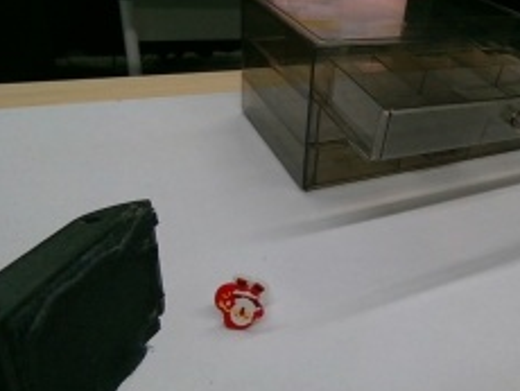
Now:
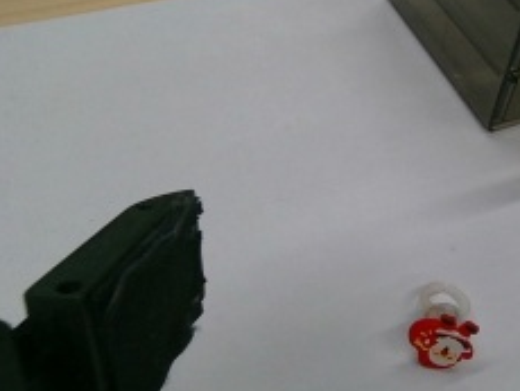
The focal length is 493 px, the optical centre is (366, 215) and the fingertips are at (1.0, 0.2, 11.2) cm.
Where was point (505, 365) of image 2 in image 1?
[294, 327]
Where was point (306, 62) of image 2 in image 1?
[171, 148]
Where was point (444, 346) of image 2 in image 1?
[241, 307]
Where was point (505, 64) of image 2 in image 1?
[304, 137]
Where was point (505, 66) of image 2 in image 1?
[304, 139]
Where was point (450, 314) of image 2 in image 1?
[245, 279]
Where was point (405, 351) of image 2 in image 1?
[216, 318]
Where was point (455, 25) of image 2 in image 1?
[282, 124]
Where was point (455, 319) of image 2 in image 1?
[247, 282]
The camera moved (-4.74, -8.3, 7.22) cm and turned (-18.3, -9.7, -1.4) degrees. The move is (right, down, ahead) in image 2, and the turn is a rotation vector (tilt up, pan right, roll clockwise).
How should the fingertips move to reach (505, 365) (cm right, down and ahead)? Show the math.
Same point in image 1: (294, 327)
Lens distortion: small
With the camera's turn undone = (294, 327) rotated by (18.3, 9.7, 1.4) degrees = (379, 166)
Disparity in y = 166 - 365 = -199 px
Pixels from centre = 166 - 215 = -49 px
Depth = (focal length * move down - pixels from centre * move ahead) / disparity = (493 * (-8.3) - (-49) * 7.22) / (-199) = (-4091.9 - (-353.78)) / (-199) = -3738.12 / (-199) = 18.8 cm
Right of the camera = (x - centre x) * depth / focal length = (505 - 366) * 18.8 / 493 = 5.3 cm
Down from the camera = (y - centre y) * depth / focal length = (365 - 215) * 18.8 / 493 = 5.7 cm
From the fingertips = (right, down, depth) - fingertips = (5.3, 5.7, 18.8) - (1.0, 0.2, 11.2) = (4.3, 5.5, 7.6) cm
If I closed now, would that point be between the fingertips? no
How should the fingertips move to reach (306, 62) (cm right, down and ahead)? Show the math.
Same point in image 1: (171, 148)
Lens distortion: small
With the camera's turn undone = (171, 148) rotated by (18.3, 9.7, 1.4) degrees = (252, -22)
Disparity in y = -22 - 62 = -84 px
Pixels from centre = -22 - 215 = -237 px
Depth = (focal length * move down - pixels from centre * move ahead) / disparity = (493 * (-8.3) - (-237) * 7.22) / (-84) = (-4091.9 - (-1711.14)) / (-84) = -2380.76 / (-84) = 28.3 cm
Right of the camera = (x - centre x) * depth / focal length = (306 - 366) * 28.3 / 493 = -3.4 cm
Down from the camera = (y - centre y) * depth / focal length = (62 - 215) * 28.3 / 493 = -8.8 cm
From the fingertips = (right, down, depth) - fingertips = (-3.4, -8.8, 28.3) - (1.0, 0.2, 11.2) = (-4.4, -9.0, 17.1) cm
If I closed now, would that point be between the fingertips? no
